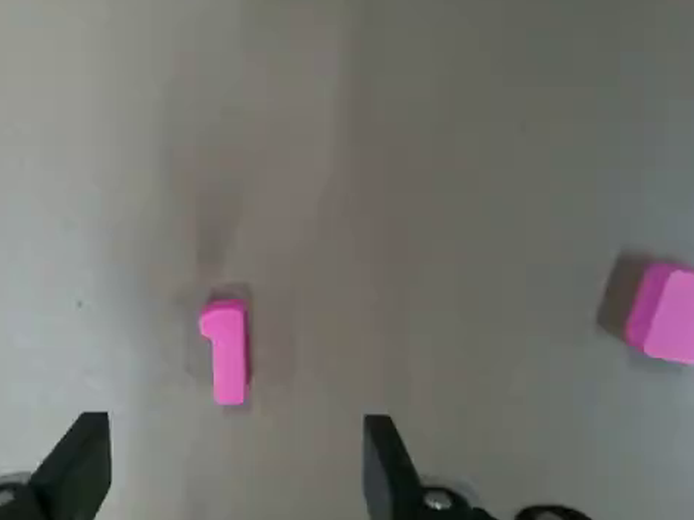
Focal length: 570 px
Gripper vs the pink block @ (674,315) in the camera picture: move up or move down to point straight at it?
up
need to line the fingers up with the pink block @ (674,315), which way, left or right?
right
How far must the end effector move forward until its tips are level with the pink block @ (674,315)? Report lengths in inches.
1.9 inches
